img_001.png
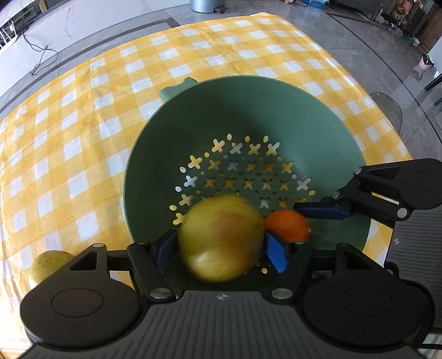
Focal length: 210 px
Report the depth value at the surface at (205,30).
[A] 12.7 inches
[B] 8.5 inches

A

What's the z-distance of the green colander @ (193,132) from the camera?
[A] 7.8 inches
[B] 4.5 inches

A

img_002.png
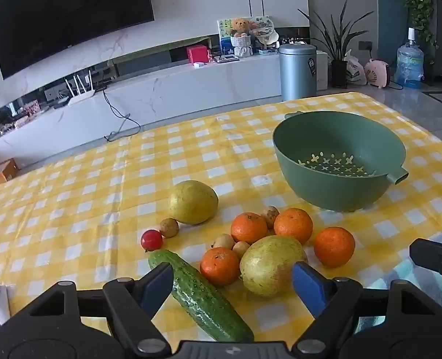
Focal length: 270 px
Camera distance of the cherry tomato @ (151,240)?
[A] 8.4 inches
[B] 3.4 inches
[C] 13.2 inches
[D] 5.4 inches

C

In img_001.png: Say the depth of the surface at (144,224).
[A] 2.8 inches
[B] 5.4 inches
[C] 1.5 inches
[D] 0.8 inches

B

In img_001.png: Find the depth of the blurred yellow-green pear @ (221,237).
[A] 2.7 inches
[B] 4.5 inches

B

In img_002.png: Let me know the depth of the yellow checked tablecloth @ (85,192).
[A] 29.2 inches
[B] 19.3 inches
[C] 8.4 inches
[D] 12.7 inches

B

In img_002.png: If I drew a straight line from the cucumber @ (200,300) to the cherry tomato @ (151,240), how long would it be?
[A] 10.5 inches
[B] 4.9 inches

B

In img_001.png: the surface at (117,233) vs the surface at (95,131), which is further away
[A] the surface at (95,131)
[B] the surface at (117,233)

A

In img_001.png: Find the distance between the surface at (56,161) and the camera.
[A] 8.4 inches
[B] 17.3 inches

A

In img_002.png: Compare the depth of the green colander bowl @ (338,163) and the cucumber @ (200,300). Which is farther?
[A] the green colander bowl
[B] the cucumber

A

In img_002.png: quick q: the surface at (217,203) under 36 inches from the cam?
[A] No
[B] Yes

B

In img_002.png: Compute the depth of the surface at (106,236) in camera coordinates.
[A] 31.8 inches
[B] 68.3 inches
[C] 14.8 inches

C

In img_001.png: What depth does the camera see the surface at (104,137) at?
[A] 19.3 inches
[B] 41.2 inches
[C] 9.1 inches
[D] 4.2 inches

C

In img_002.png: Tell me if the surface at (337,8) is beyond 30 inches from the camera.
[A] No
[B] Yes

B

